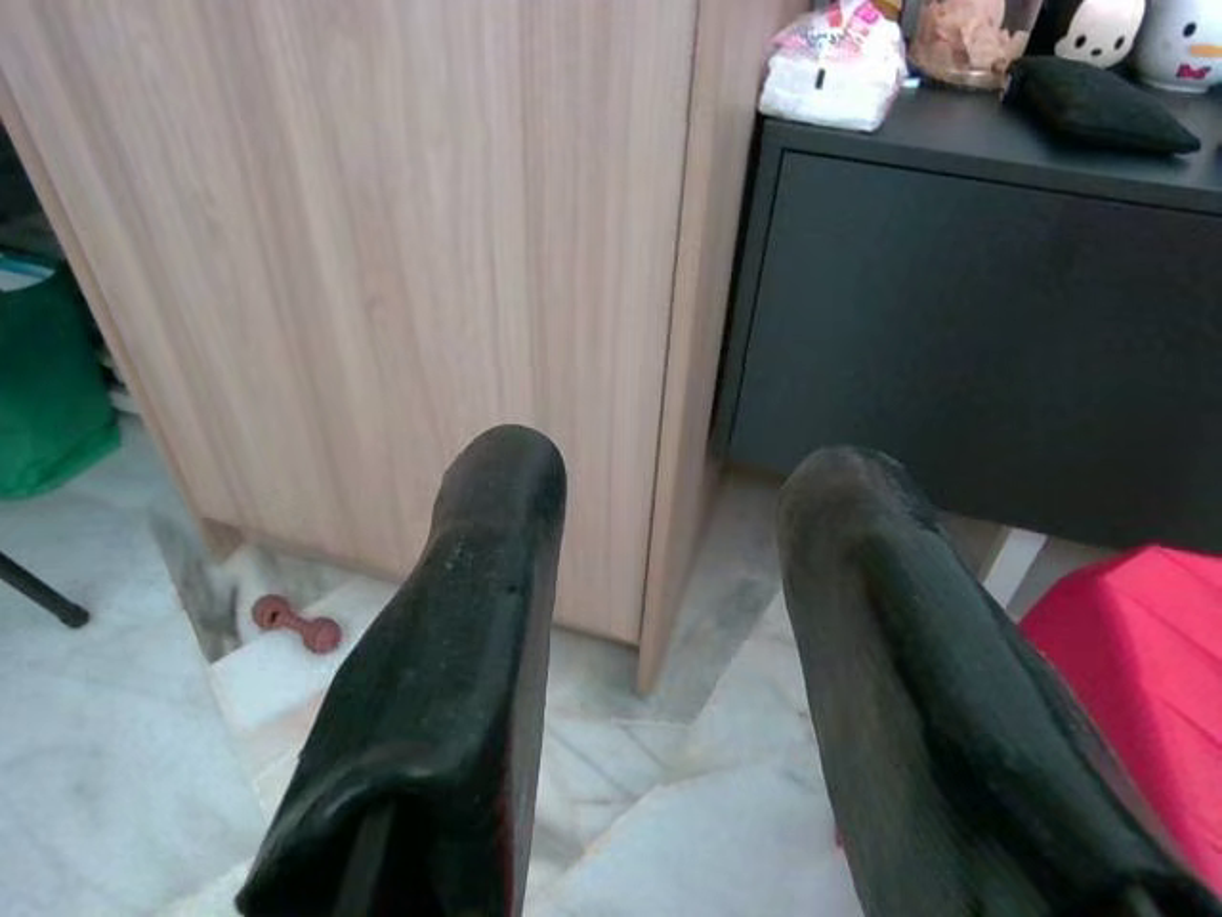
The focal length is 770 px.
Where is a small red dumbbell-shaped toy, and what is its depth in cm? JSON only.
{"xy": [298, 618], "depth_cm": 84.6}
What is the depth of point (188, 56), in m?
0.518
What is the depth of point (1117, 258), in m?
0.570
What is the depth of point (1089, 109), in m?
0.580
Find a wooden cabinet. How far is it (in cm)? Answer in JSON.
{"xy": [384, 247], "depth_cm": 56.7}
